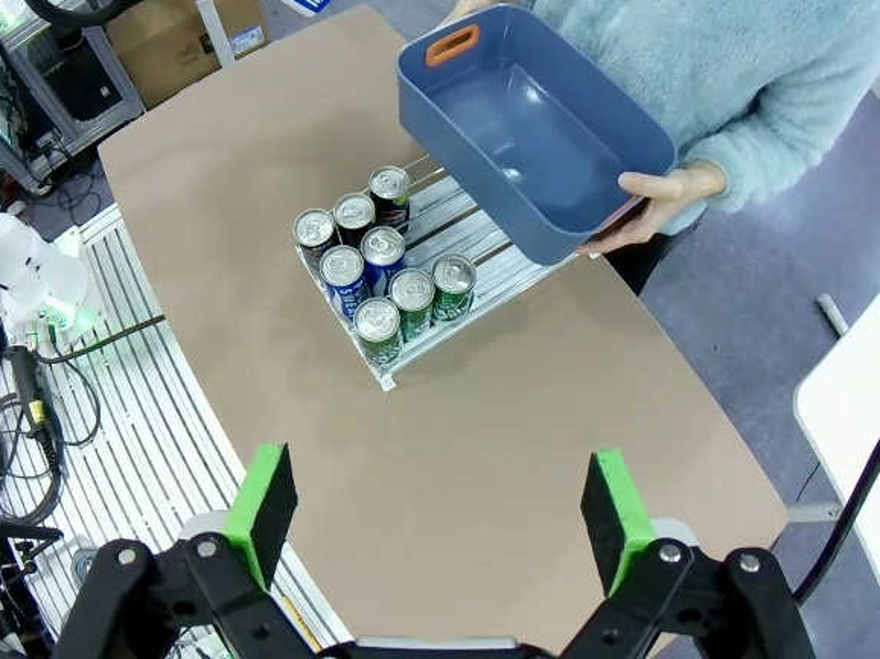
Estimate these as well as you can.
(1) Does the green can @ 376,317 measure wider than 1 inch across? Format: JSON
Solution: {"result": true}
(2) Camera-to-blue can @ 343,267 range? I need it in inches. Format: JSON
Solution: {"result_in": 24.7}
